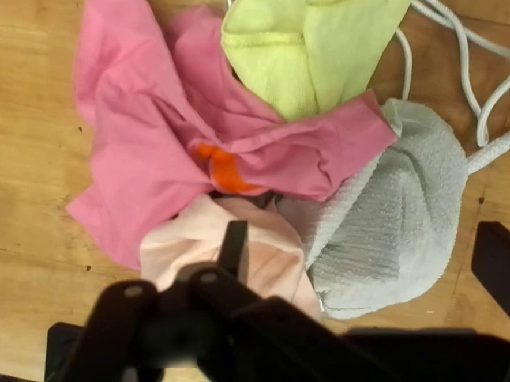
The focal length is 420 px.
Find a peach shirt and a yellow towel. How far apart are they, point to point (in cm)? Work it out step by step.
Peach shirt: pixel (276, 254), depth ≈ 27.7 cm
Yellow towel: pixel (269, 53), depth ≈ 32.0 cm
Gap in the image plane ≈ 14.5 cm
Depth gap = 32.0 − 27.7 = 4.3 cm
Straight-line distance = √(gap in the image plane² + depth gap²) = √(14.5² + 4.3²) = 15.1 cm
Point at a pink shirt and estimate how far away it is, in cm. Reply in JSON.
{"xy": [131, 151], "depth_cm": 32.2}
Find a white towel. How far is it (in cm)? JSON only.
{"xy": [402, 214], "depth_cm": 30.9}
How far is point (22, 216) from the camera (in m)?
0.432
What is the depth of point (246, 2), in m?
0.315
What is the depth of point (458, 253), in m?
0.398
